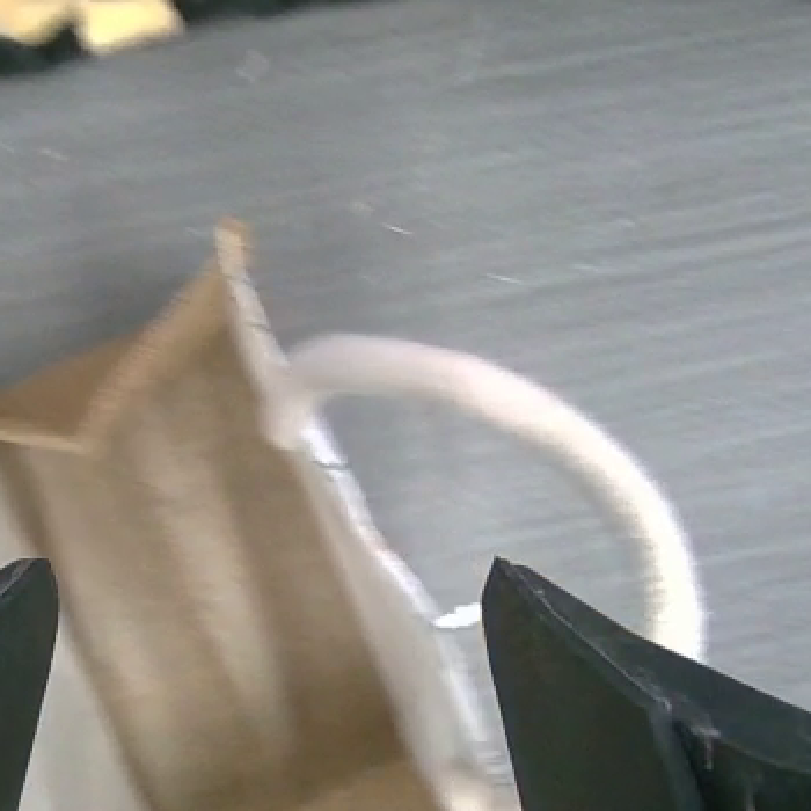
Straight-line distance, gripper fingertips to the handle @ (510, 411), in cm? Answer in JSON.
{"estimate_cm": 26.5}

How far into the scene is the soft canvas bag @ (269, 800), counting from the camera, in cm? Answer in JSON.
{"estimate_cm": 39.0}

